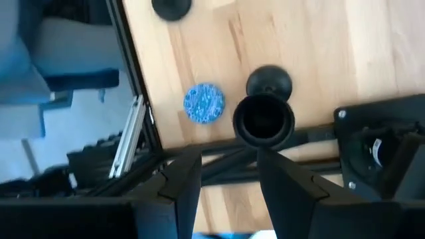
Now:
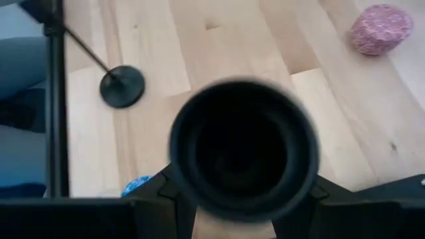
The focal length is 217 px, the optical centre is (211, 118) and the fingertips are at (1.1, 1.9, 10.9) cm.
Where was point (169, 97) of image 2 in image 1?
[212, 10]
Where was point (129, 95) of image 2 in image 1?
[179, 9]
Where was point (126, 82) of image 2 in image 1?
out of view
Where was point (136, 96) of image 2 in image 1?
[185, 9]
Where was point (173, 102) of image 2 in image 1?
[216, 15]
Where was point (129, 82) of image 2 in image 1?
out of view
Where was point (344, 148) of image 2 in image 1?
[375, 62]
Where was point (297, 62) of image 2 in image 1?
out of view
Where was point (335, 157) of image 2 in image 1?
[363, 70]
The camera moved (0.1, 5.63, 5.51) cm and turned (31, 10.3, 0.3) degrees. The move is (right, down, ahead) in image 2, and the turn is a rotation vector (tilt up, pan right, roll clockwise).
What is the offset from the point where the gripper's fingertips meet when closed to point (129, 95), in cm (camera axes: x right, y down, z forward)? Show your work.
Same point in image 1: (179, 9)
Lens distortion: small
Without the rotation = (179, 9) rotated by (-31, -10.3, -0.3) degrees = (142, 133)
Disparity in y = 133 - 95 = 38 px
Pixels from centre = 133 - 118 = 15 px
Depth = (focal length · move down - pixels from centre · move ahead) / disparity = (217 · 5.63 - 15 · 5.51) / 38 = (1221.71 - 82.65) / 38 = 1139.06 / 38 = 30.0 cm
Right of the camera = (x - centre x) · depth / focal length = (129 - 211) · 30.0 / 217 = -11.3 cm
Down from the camera = (y - centre y) · depth / focal length = (95 - 118) · 30.0 / 217 = -3.2 cm
From the fingertips = (right, down, depth) - fingertips = (-11.3, -3.2, 30.0) - (1.1, 1.9, 10.9) = (-12.4, -5.1, 19.1) cm
Between the fingers? no
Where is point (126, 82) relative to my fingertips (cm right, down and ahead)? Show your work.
Same point in image 1: out of view, so can't triangulate
Estimated depth ≈ 31.0 cm
Right of the camera = (x - centre x) · depth / focal length = (126 - 211) · 31.0 / 217 = -12.1 cm
Down from the camera = (y - centre y) · depth / focal length = (82 - 118) · 31.0 / 217 = -5.1 cm
From the fingertips = (right, down, depth) - fingertips = (-12.1, -5.1, 31.0) - (1.1, 1.9, 10.9) = (-13.2, -7.0, 20.1) cm
Between the fingers? no
